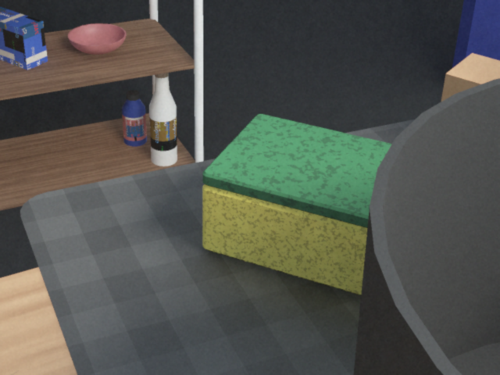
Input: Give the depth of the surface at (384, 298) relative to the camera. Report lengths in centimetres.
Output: approximately 17.4 centimetres
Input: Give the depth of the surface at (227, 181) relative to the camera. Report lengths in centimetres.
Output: approximately 34.2 centimetres
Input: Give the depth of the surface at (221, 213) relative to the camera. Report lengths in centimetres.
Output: approximately 35.2 centimetres
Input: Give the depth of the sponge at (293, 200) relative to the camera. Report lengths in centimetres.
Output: approximately 33.3 centimetres
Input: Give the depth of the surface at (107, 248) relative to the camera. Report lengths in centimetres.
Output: approximately 36.7 centimetres
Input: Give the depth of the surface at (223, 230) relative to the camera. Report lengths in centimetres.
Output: approximately 35.7 centimetres
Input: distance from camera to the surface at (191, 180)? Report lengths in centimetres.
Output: approximately 41.6 centimetres
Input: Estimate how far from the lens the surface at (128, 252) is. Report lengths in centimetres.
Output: approximately 36.6 centimetres
